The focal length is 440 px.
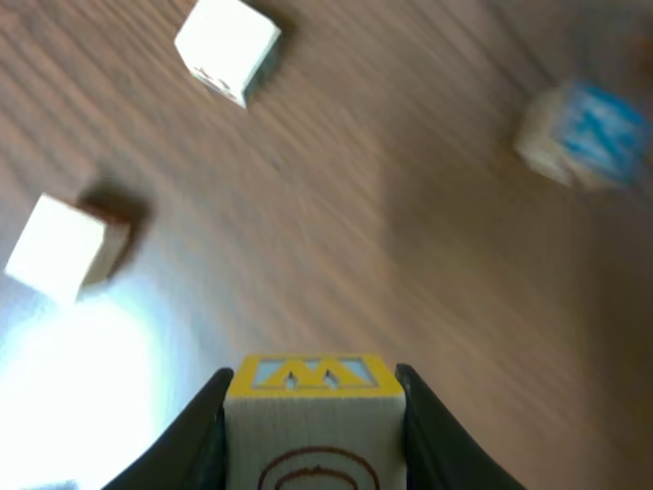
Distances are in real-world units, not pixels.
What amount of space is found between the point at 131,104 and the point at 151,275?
3.13 inches

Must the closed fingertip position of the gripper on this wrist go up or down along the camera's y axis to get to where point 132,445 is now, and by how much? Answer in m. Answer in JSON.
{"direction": "down", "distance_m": 0.061}

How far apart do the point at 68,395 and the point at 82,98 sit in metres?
0.138

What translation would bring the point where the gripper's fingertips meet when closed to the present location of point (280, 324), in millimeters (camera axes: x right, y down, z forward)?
(-18, 4, 116)

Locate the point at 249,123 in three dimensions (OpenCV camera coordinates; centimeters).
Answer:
(-3.6, -5.7, 20.5)

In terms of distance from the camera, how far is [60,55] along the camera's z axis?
7.60 inches

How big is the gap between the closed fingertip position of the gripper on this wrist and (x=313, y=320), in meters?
0.118

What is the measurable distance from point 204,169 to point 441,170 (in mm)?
113

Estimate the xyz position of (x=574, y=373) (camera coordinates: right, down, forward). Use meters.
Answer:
(0.128, 0.066, 0.231)

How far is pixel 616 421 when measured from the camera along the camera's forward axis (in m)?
0.235

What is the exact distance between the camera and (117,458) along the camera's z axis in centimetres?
20.6

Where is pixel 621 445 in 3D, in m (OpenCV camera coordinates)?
(0.154, 0.105, 0.236)

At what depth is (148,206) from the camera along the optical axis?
7.93 inches

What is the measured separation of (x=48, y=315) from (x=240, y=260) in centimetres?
9.2

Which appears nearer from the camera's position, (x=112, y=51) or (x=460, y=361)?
(x=112, y=51)

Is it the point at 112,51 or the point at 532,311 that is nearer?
the point at 112,51

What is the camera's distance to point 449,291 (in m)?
0.221

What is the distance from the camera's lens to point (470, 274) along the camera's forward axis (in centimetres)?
22.1

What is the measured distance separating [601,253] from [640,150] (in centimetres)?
5.6

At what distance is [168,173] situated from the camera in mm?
201

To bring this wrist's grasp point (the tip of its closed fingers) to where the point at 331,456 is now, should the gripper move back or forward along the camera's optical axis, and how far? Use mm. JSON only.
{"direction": "back", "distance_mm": 19}

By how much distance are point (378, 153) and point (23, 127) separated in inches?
6.44

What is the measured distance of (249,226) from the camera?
0.207m

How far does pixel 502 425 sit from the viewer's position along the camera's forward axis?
228 mm

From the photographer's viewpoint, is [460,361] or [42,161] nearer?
[42,161]
